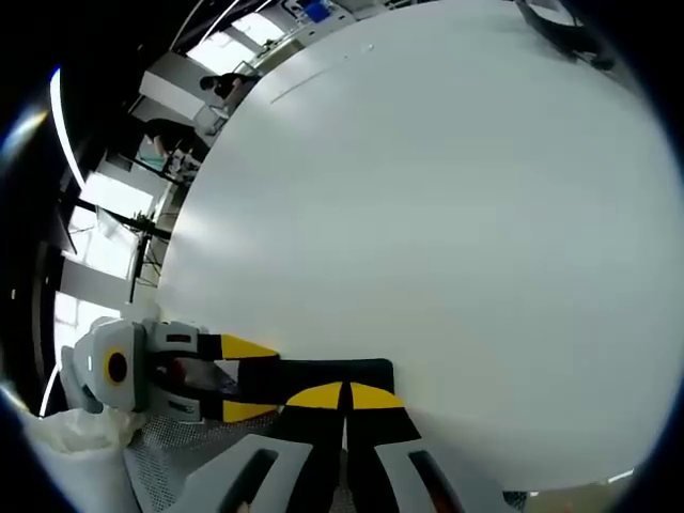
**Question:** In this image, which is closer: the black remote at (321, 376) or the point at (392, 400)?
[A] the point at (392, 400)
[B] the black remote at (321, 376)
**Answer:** A

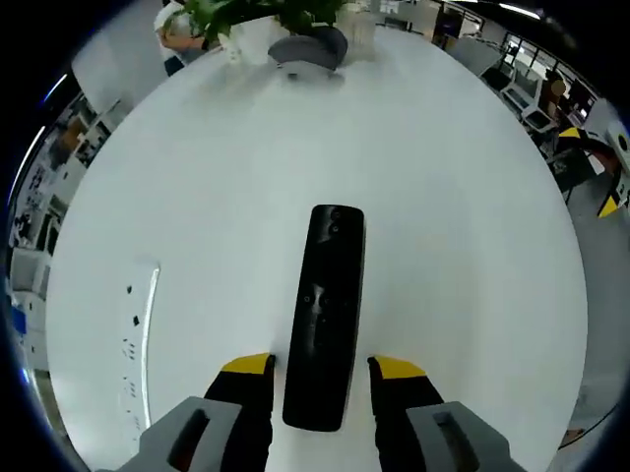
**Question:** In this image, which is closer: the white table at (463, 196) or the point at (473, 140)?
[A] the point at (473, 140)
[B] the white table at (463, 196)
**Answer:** B

